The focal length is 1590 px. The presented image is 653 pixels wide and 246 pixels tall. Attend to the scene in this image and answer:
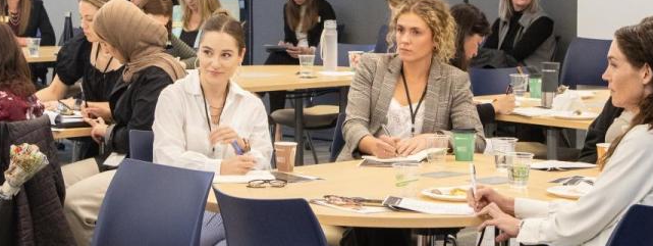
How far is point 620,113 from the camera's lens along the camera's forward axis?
6419 mm

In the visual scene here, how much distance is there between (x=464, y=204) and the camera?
15.3 ft

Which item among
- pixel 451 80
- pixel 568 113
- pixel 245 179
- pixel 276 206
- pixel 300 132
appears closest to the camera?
pixel 276 206

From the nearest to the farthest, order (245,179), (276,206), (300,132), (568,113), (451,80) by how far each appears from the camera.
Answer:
(276,206) < (245,179) < (451,80) < (568,113) < (300,132)

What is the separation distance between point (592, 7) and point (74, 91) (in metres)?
3.53

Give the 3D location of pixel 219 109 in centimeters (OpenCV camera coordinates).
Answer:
(-39, -5, 571)

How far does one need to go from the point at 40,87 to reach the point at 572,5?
11.7 feet

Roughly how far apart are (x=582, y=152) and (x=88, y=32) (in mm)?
2313

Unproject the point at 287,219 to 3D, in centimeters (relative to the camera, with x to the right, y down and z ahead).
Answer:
(-10, 24, 402)

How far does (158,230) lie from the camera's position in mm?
4582

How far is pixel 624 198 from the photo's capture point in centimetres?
430

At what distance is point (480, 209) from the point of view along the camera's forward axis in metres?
4.50

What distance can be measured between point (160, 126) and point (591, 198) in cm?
184

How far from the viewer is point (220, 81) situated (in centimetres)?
568

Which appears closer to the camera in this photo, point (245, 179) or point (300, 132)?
point (245, 179)

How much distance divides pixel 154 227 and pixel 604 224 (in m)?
1.27

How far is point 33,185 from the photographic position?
17.4 feet

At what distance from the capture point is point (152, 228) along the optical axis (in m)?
4.60

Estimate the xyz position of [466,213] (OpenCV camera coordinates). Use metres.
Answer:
(0.39, 0.26, 4.52)

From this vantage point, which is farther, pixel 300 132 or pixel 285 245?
pixel 300 132

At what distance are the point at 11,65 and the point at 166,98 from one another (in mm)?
576

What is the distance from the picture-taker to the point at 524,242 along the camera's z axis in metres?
4.42

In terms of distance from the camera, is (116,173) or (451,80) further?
(451,80)
